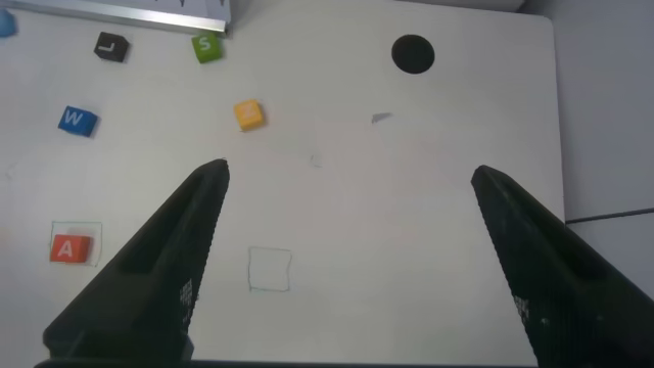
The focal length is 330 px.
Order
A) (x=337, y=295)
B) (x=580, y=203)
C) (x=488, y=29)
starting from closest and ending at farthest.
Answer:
(x=337, y=295), (x=580, y=203), (x=488, y=29)

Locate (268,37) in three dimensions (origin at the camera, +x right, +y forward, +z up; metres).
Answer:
(-0.075, 0.443, 0.201)

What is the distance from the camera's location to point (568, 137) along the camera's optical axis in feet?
1.419

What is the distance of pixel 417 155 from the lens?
42.1 cm

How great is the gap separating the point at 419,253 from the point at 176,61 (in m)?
0.393

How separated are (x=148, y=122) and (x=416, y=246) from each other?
1.198ft

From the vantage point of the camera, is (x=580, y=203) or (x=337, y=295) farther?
(x=580, y=203)

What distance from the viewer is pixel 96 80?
42.1cm

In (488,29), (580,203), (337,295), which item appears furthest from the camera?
(488,29)

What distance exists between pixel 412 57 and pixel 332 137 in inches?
6.19

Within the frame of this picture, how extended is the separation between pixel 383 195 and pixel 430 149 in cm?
8.7

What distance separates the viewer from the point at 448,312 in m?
0.387

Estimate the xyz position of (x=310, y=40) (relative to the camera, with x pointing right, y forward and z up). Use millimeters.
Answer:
(-19, 444, 198)

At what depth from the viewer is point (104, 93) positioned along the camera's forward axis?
0.418 m

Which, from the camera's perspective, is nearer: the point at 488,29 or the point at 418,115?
the point at 418,115

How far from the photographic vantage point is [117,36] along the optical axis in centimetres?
41.6

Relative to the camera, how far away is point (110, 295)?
69 mm

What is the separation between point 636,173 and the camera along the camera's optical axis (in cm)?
34.4

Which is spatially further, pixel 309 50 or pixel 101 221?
pixel 309 50

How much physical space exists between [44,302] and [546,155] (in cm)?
63.0

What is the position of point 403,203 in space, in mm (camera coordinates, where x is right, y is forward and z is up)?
(97, 409, -20)

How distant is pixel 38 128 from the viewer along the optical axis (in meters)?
0.406

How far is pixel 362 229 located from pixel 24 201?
1.322ft
